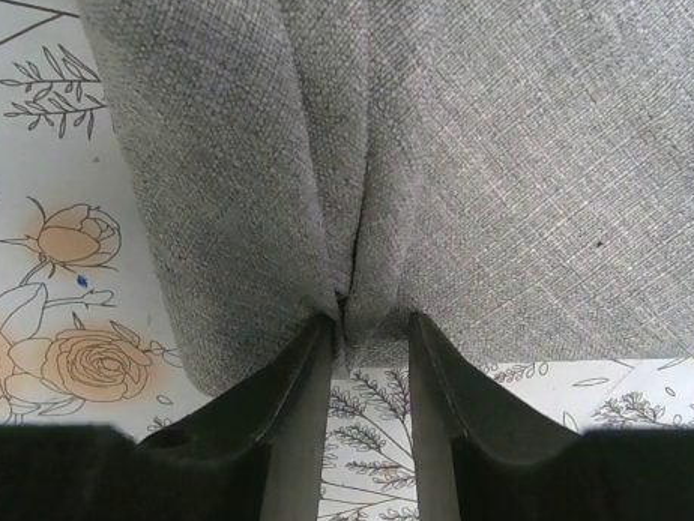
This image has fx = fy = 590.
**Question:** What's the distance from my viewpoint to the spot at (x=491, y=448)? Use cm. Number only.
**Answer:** 6.9

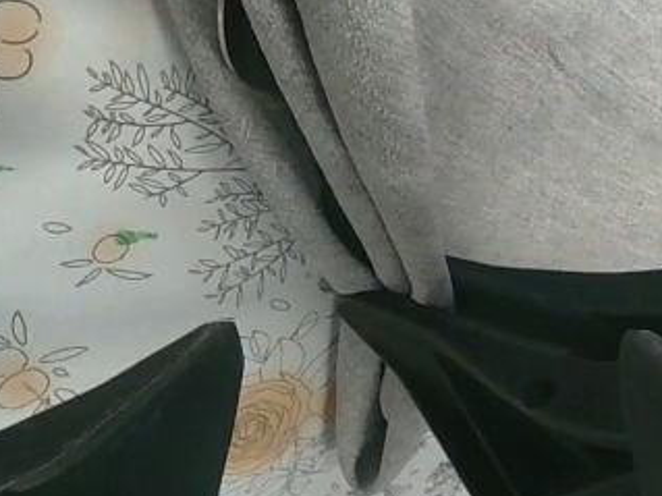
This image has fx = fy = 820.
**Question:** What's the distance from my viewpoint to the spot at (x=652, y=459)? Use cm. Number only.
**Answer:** 12.2

